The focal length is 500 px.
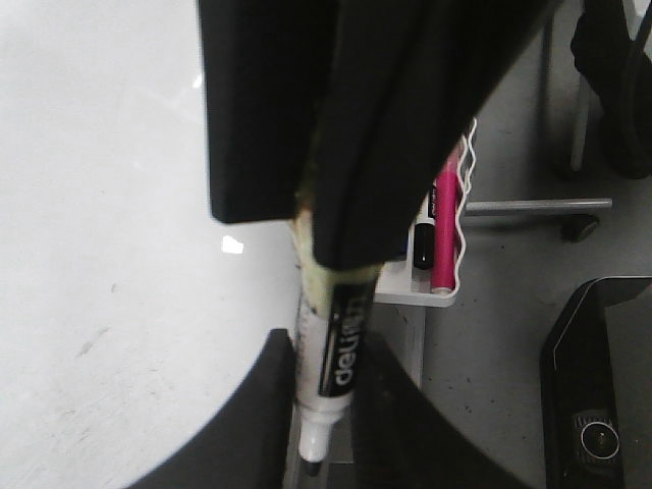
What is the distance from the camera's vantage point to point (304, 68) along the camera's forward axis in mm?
76

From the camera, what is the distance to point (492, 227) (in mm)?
1115

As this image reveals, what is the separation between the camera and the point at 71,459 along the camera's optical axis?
0.531 feet

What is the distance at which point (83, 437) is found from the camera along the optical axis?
165mm

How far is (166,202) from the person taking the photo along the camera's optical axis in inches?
7.80

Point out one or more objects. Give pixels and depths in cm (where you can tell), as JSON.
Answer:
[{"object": "pink marker", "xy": [446, 228], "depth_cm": 37.6}, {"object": "white wire tray", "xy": [448, 289]}, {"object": "whiteboard marker", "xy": [332, 346], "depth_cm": 9.3}]

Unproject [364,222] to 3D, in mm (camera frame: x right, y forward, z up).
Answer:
(6, 76, 0)

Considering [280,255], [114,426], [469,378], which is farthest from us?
[469,378]

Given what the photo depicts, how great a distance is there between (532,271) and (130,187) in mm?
1006

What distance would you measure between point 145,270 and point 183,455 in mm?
131

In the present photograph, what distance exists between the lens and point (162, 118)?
8.17 inches

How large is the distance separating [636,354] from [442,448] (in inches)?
33.26

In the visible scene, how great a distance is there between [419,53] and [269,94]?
2.5 cm

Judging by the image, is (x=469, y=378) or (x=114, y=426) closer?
(x=114, y=426)

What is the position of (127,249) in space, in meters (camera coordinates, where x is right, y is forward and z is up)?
(-0.074, 0.187, -0.009)

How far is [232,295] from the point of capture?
0.198m

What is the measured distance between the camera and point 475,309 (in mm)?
1045

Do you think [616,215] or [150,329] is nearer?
[150,329]
